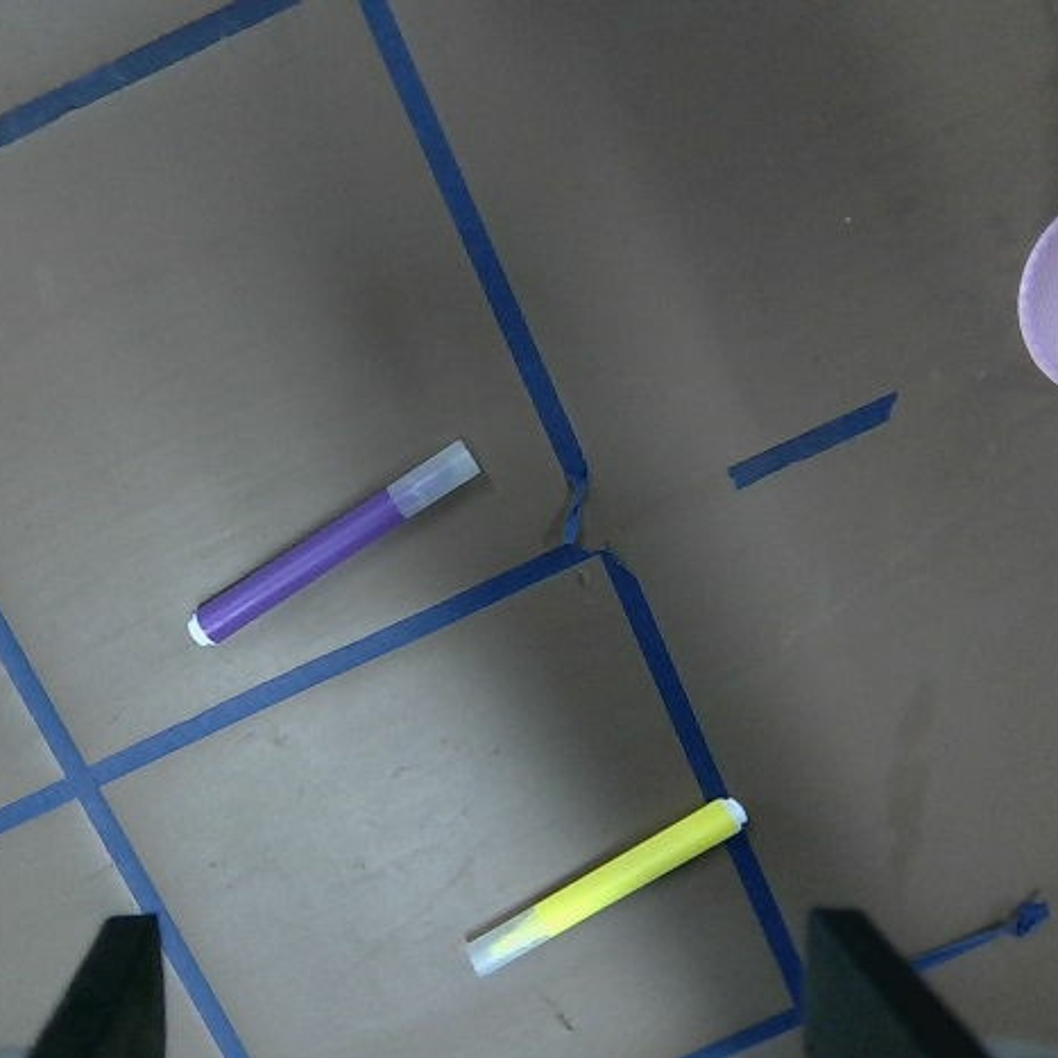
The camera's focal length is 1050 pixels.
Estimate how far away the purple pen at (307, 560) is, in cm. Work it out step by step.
True size ≈ 13.3 cm
Endpoints: (191, 636), (471, 454)
Size in the image = √((471 - 191)² + (636 - 454)²) = 334 px
Distance = focal length × true size / size in the image = 1050 × 13.3 / 334 = 41.8 cm
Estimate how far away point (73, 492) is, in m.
0.417
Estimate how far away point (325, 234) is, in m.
0.403
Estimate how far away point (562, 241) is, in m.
0.407
